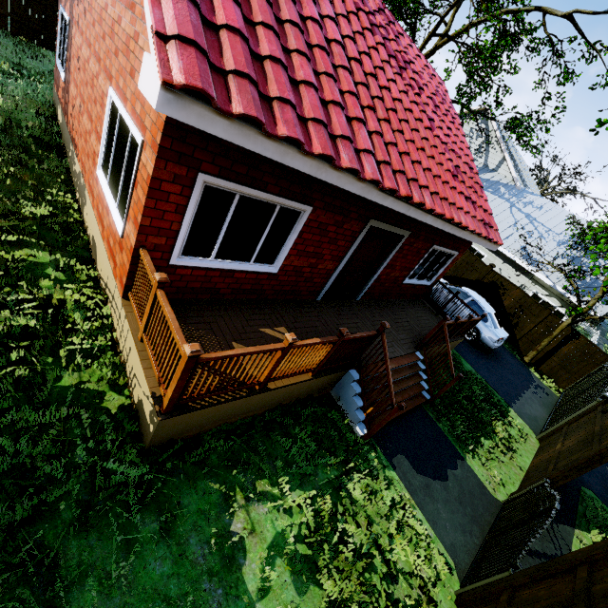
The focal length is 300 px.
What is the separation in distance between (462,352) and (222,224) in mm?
10390

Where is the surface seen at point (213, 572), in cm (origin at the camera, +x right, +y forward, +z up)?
(-96, 321, -283)

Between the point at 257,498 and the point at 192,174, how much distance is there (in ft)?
13.8

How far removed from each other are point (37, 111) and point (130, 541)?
36.0 ft

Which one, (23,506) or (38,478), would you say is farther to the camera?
(38,478)

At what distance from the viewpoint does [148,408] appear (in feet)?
11.9

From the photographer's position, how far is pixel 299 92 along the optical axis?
12.5ft

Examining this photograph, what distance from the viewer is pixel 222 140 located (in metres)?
3.61

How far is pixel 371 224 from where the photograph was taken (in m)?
6.34

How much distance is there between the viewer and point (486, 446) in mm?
7672

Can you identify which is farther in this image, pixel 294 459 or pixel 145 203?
pixel 294 459

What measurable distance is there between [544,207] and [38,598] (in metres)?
23.9

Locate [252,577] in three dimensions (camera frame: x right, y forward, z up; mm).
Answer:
(-568, 3338, -2999)

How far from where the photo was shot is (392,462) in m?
5.67

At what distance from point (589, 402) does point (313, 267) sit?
9480 millimetres

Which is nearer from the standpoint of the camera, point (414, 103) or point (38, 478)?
point (38, 478)

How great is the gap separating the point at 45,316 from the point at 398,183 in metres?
5.86

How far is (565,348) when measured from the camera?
13.9m

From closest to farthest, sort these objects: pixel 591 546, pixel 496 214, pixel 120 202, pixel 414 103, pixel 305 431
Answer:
pixel 591 546, pixel 120 202, pixel 305 431, pixel 414 103, pixel 496 214

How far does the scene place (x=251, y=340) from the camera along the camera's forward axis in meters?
5.08

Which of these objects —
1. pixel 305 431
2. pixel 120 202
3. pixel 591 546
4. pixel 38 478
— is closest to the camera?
pixel 38 478

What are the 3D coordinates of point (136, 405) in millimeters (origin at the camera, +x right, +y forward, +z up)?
(-2180, 3953, -1316)

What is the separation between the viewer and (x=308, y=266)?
6246mm
